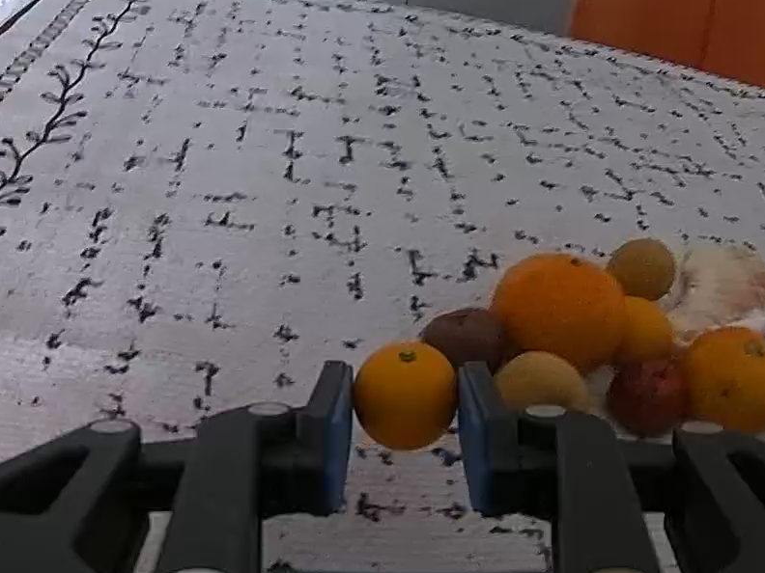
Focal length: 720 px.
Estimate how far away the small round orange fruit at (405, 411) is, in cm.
14.0
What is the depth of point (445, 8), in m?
1.724
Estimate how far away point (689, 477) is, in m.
0.085
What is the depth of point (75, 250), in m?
0.214
